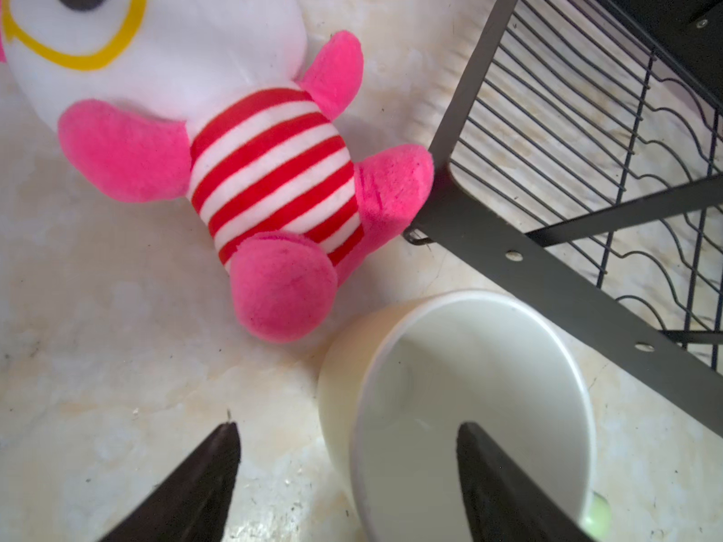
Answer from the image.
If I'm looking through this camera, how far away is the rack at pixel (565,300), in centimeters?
About 17.9 cm.
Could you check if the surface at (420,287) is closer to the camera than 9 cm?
No.
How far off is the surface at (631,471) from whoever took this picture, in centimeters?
About 24.0 cm.
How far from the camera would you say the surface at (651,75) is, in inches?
About 11.3 in.
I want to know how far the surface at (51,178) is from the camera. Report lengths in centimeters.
About 14.6 cm.
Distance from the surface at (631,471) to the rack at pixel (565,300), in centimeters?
About 16.4 cm.
